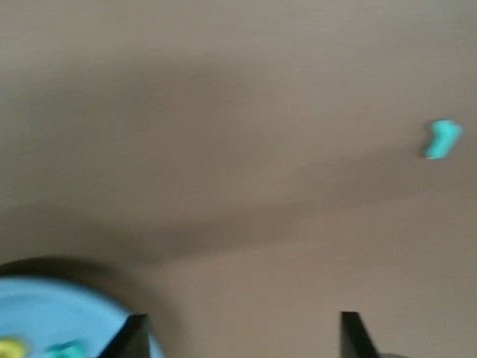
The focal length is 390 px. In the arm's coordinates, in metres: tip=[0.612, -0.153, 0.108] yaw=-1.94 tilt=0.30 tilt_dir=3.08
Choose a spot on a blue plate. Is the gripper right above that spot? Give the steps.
Blue plate: at (40, 312)
Going straight down, the gripper lands at: (239, 209)
Error right in the picture ≈ -0.150 m
Error up in the picture ≈ -0.070 m
Picture right, in the arm's axes = (cos(yaw), sin(yaw)) = (cos(-1.94), sin(-1.94)) = (-0.361, -0.933)
Picture up, in the arm's axes = (-sin(yaw), cos(yaw)) = (0.933, -0.361)
Move = error right × picture right + error up × picture up = -0.150 × (-0.361, -0.933) + (-0.070) × (0.933, -0.361) = (-0.011, 0.165) m
Goal = tip + move = (0.612, -0.153) + (-0.011, 0.165) = (0.601, 0.012) m
Length of the move = √((-0.011)² + 0.165²) = 0.165 m
Lined up (within 0.02 m)? 0.165 ≥ 0.02, so no
